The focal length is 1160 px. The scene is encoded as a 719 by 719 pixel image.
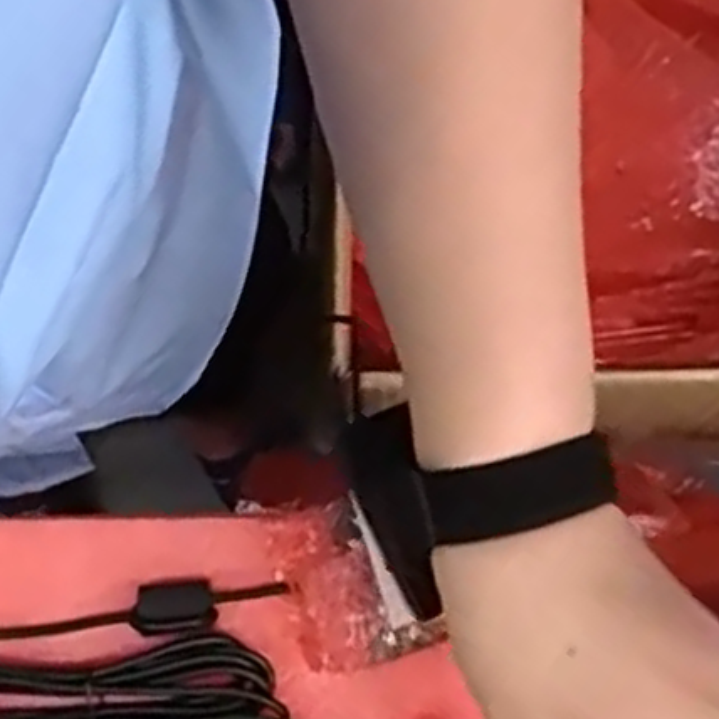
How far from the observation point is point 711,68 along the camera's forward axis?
71.0 cm

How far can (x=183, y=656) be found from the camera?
18.25 inches

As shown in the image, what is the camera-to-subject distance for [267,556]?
1.584 ft

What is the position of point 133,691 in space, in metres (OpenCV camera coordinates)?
(-0.090, 0.132, 0.455)

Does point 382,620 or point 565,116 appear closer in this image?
point 565,116

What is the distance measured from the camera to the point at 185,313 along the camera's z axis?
52.9cm

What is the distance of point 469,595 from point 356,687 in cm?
16.0

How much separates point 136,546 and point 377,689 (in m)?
0.117

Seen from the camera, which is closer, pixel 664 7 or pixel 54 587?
pixel 54 587

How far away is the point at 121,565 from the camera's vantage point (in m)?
0.489

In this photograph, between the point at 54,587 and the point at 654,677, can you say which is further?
the point at 54,587

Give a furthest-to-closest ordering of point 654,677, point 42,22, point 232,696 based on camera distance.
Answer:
point 232,696, point 654,677, point 42,22

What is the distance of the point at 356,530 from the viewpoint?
0.485 m

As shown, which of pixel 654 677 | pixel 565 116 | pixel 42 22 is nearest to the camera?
pixel 42 22

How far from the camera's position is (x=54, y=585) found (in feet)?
1.613

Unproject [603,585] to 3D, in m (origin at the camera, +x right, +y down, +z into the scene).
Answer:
(0.069, 0.064, 0.326)

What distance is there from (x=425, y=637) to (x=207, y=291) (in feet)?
0.615

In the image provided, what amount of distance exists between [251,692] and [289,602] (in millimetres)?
43

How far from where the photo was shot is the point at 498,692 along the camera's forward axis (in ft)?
1.085

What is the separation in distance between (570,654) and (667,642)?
0.094 ft

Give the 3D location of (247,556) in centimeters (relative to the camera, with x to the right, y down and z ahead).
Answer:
(-4.7, 8.3, 48.4)

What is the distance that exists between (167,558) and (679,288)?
1.137ft

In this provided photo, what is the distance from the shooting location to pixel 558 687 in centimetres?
31.6
